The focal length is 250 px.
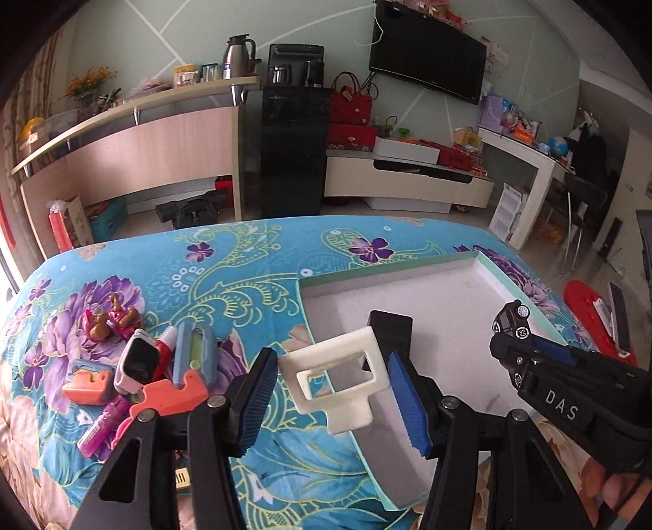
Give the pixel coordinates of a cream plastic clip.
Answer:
(336, 377)

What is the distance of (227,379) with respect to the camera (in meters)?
0.199

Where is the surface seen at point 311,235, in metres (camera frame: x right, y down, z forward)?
(-0.030, -0.077, 0.368)

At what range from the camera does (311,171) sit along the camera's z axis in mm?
1159

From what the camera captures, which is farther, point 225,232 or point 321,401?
point 225,232

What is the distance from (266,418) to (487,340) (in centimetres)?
25.2

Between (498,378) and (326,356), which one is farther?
(498,378)

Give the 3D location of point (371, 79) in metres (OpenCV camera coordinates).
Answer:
(0.257, -1.305, 1.151)

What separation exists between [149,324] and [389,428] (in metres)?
0.265

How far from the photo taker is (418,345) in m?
0.242

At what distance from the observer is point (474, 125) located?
148.5 cm

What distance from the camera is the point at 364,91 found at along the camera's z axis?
1183 millimetres

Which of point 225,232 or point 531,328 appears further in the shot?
point 225,232

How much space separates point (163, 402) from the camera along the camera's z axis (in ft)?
0.466

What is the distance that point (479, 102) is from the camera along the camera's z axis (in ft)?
4.386

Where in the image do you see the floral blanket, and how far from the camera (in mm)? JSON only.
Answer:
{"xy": [253, 261], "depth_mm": 314}

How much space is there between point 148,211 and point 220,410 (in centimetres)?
179.0

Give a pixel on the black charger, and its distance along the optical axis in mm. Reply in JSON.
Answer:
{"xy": [391, 326], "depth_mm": 221}

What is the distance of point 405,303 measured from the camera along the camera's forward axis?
0.286 meters

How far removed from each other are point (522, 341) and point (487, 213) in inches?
87.87
